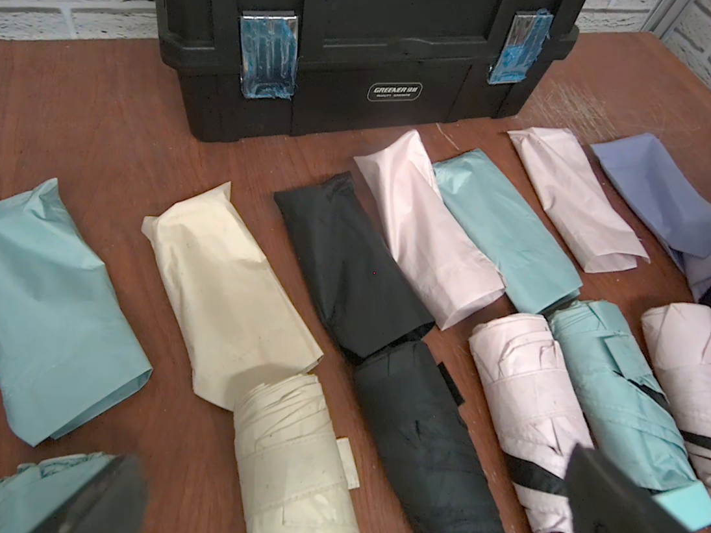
Which way should you move, and how far in each direction, so you point directly at the cream umbrella near 299,483? Answer in a sentence.

Aiming the tool tip at the cream umbrella near 299,483 without moving forward requires 0.034 meters left and 0.151 meters down.

How far is it, along the gripper's heading, from the fingertips to the cream umbrella near 299,483? Answer in a sentence.

For the fingertips to be even with the cream umbrella near 299,483, the arm must advance 0.096 meters.

